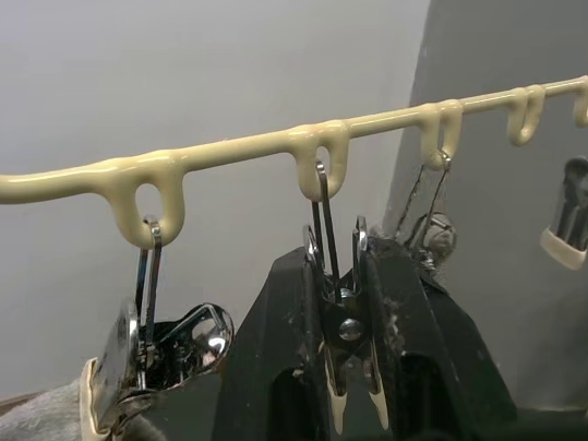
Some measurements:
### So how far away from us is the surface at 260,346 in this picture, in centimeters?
7.1 centimeters

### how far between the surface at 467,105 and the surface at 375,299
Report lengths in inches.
3.0 inches

